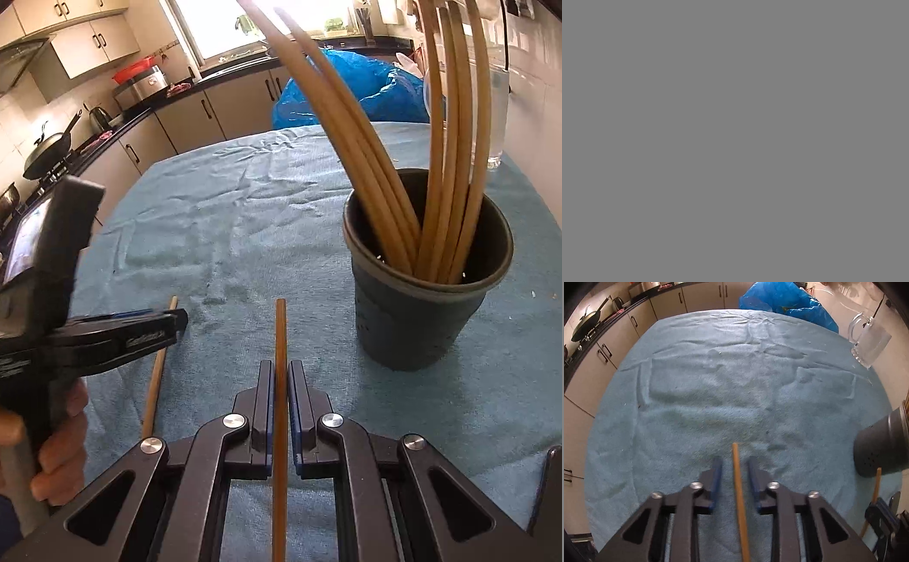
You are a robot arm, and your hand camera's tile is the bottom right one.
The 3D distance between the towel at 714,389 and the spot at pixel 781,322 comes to 26.4 cm.
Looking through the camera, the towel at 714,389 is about 15.8 cm away.
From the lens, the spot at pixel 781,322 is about 23.7 cm away.
